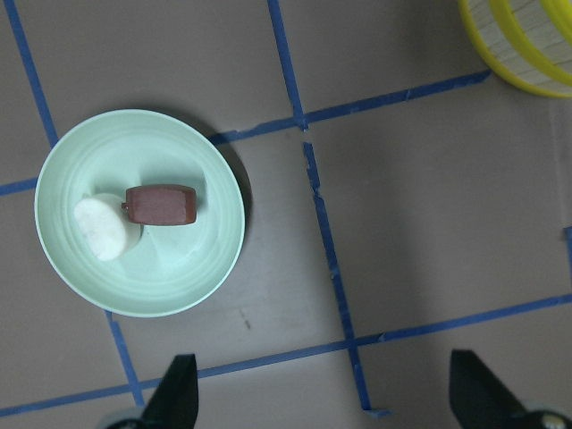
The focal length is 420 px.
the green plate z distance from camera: 402 millimetres
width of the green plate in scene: 201 millimetres
